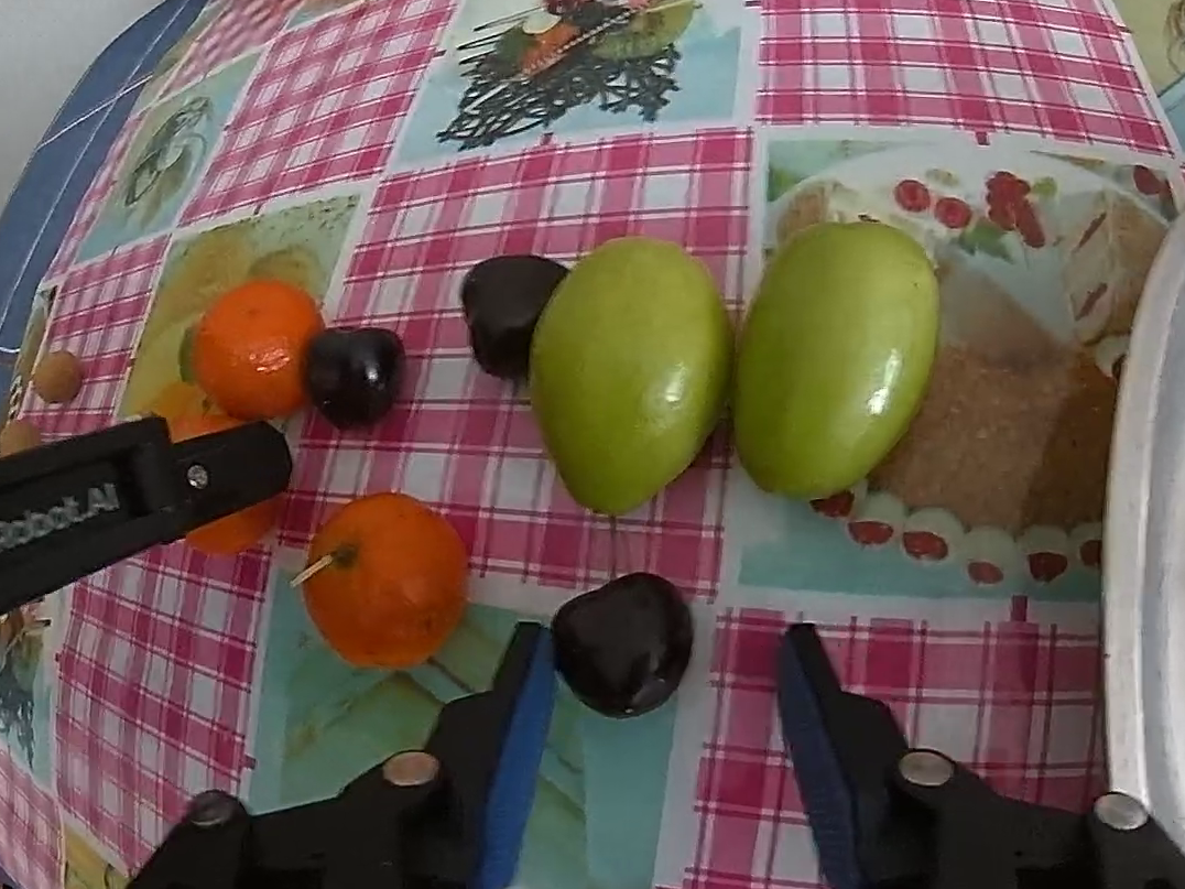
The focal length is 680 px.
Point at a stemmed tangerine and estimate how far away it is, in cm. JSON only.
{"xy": [384, 582], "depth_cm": 12.4}
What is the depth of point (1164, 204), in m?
0.13
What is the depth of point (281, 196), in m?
0.21
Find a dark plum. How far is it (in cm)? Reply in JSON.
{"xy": [622, 644], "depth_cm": 11.9}
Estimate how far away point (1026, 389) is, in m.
0.13
